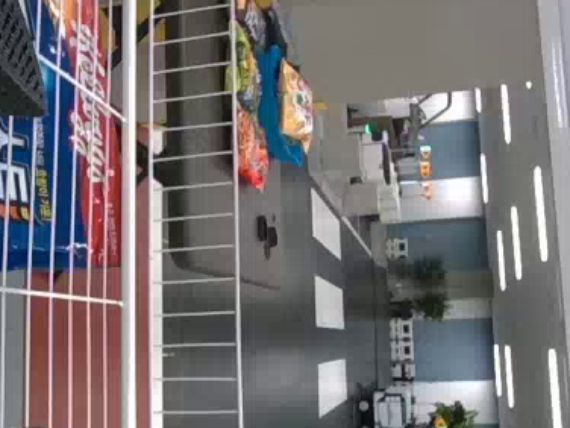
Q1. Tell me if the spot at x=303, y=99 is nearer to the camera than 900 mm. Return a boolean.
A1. false

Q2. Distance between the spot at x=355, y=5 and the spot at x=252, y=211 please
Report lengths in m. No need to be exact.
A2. 0.73

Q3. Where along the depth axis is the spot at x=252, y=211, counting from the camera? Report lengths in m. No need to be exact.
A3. 1.51

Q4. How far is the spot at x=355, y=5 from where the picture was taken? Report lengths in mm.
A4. 1795

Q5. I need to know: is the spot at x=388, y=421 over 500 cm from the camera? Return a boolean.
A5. true

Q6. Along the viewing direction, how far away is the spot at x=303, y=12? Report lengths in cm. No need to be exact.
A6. 184

